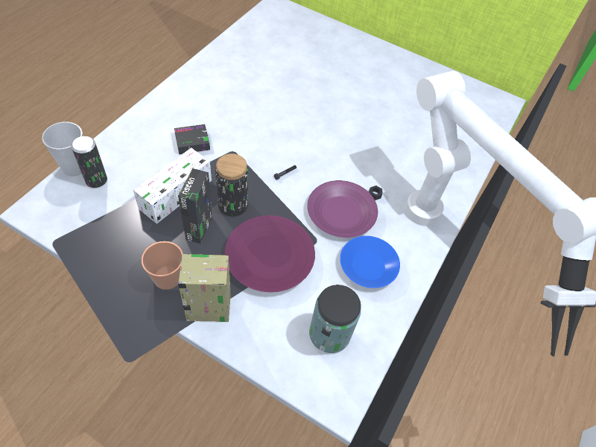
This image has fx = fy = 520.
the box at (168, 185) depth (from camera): 1.21 m
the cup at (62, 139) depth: 1.28 m
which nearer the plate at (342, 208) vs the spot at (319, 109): the plate at (342, 208)
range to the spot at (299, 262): 1.20 m
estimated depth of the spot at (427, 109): 1.11 m
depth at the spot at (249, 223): 1.23 m
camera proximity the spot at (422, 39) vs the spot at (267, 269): the spot at (267, 269)
